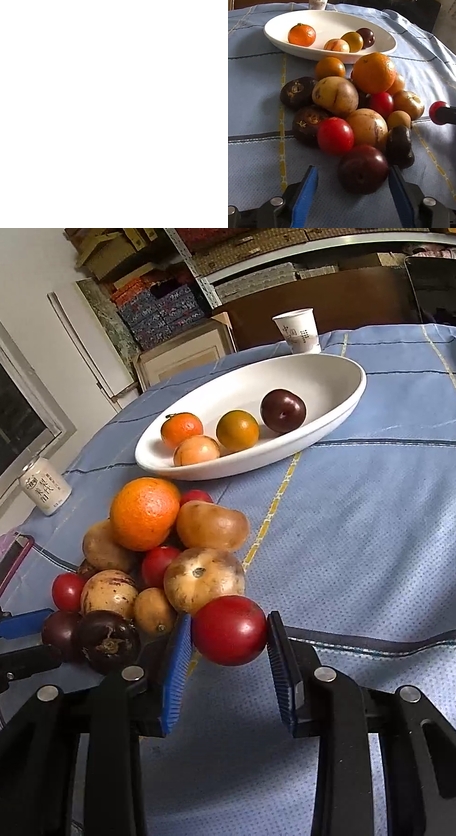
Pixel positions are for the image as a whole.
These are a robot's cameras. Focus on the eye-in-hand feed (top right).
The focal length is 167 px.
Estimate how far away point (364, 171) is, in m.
0.114
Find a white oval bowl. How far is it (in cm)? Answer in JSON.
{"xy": [334, 23], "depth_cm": 35.3}
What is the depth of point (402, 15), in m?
1.216
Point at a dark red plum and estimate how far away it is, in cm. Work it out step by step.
Position in the image: (363, 169)
Opposite edges: (343, 188), (382, 153)
Span in pixels = √((382 - 343)² + (188 - 153)²) = 52 px
Physical span ≈ 3.9 cm
Depth = focal length · physical span / span in pixels = 167 · 3.9 / 52 = 12.5 cm
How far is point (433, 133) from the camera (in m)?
0.206
